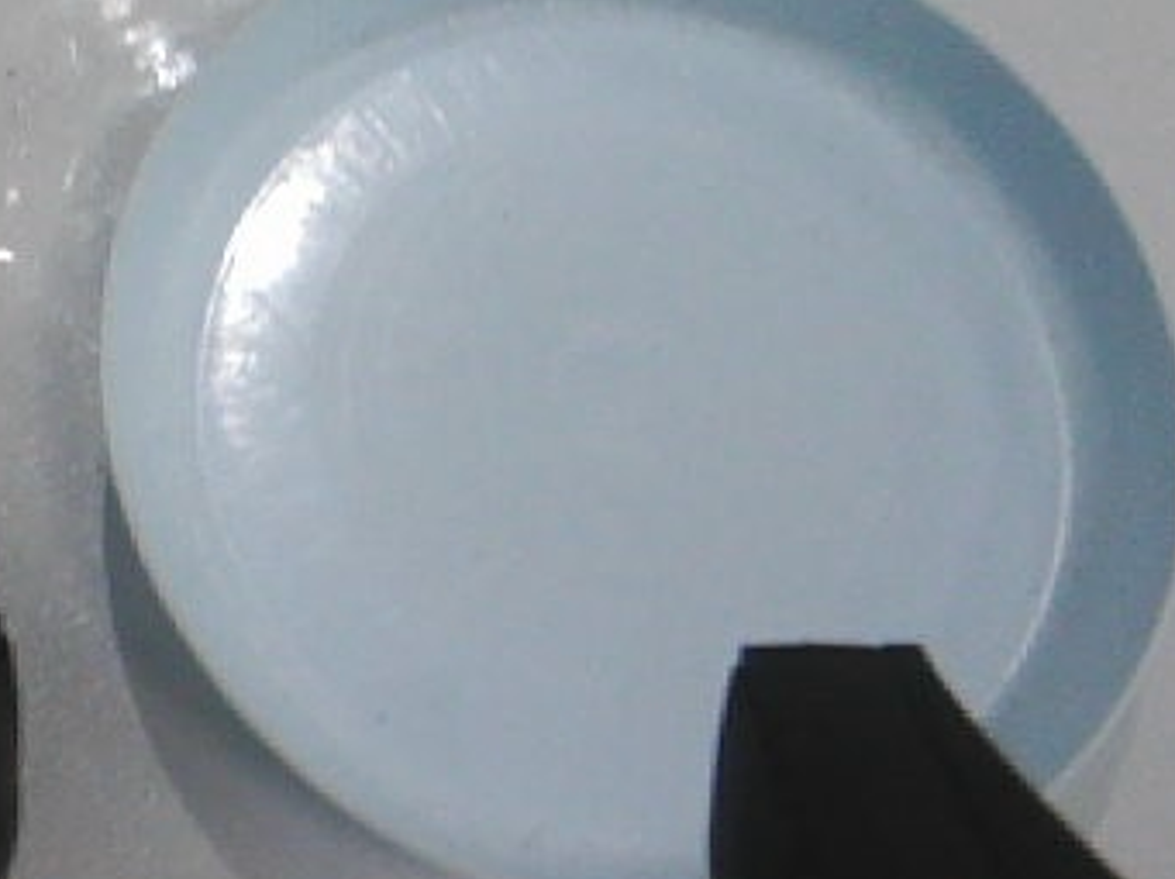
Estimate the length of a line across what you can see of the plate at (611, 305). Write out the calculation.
Actual span ~ 18.3 cm
Edge pixels: (159, 587), (1115, 203)
Apparent span = sqrt((1115 - 159)**2 + (587 - 203)**2) = 1030 px
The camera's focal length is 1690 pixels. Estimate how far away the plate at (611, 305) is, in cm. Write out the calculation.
Depth = focal length * actual span / apparent span = 1690 * 18.3 / 1030 = 30.0 cm
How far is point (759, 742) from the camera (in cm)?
10.3
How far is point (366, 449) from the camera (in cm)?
29.3
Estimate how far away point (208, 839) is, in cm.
26.4
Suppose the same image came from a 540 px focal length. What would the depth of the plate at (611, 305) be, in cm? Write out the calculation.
Depth = focal length * actual span / apparent span = 540 * 18.3 / 1030 = 9.6 cm
